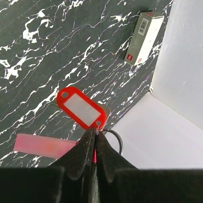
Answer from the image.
**how about the red key at (82,107), is it farther than 0.1 metres from the camera**
yes

**Along the viewing direction, how far away is the surface at (165,145) in meters?**
0.758 metres

**Range to the surface at (185,84) in meters?**
0.709 metres

**checking depth order, the surface at (101,82) or the surface at (152,143) nearer the camera?**
the surface at (101,82)

**If you measured from the camera, would the surface at (16,91) or the surface at (118,79) be closer?**
the surface at (16,91)

**what's the real distance the surface at (118,79) to the red key at (82,107)
Measure in meters.**
0.382 metres

**please estimate depth for the surface at (171,115)
Measure in meters.**
0.826 metres

**Estimate the true distance between the surface at (101,82) and the surface at (171,115). Measure in meters.**
0.477 metres

